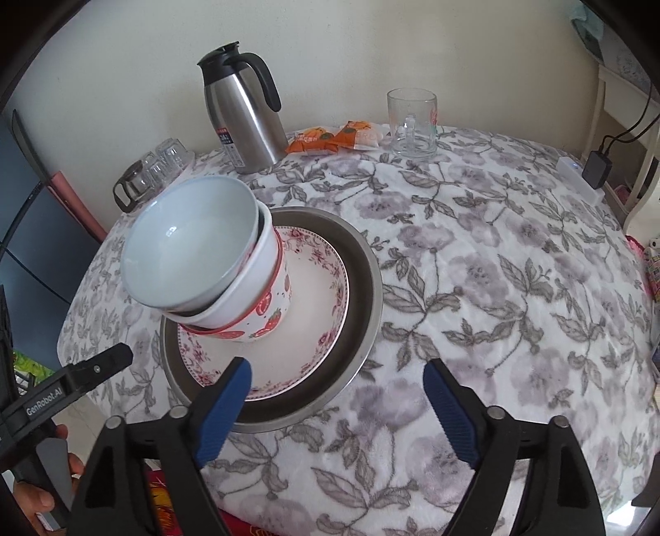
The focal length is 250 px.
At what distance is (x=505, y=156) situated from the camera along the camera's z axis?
0.351 meters

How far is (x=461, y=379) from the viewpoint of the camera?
0.203m

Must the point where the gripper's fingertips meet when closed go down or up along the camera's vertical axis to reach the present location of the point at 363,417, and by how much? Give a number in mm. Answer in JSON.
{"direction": "down", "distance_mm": 77}

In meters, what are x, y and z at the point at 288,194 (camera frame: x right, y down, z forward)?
(-0.075, -0.154, 0.383)

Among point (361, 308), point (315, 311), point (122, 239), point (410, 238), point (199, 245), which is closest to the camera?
point (199, 245)

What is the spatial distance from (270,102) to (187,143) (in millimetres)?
476

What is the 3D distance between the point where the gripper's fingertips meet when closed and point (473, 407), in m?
0.076

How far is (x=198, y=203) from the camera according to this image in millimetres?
178

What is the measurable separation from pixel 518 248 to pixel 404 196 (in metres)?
0.173

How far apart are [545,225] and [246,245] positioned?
14.94 inches

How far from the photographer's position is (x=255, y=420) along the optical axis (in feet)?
0.545

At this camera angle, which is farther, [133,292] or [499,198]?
[499,198]

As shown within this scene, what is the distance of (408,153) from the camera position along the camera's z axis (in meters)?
0.371

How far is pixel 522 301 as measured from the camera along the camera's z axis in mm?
223

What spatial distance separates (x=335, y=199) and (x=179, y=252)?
248 mm

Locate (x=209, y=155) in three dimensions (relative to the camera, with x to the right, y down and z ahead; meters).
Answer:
(-0.361, -0.387, 0.587)

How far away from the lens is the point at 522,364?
0.632 feet

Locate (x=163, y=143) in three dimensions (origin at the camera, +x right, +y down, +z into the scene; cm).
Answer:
(-53.3, -45.6, 55.0)

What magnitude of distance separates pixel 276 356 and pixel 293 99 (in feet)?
1.908

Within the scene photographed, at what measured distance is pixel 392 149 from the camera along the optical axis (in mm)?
392

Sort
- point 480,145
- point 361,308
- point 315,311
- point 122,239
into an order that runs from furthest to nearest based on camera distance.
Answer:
point 122,239 → point 480,145 → point 315,311 → point 361,308

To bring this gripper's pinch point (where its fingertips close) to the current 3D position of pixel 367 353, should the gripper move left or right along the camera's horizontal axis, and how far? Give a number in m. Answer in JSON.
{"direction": "right", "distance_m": 0.022}

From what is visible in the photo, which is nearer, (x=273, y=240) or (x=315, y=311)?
(x=273, y=240)

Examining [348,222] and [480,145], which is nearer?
[348,222]

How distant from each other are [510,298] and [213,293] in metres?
0.279

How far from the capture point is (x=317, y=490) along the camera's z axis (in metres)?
0.177

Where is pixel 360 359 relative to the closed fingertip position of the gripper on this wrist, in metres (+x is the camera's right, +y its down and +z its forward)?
(0.017, 0.013, 0.047)
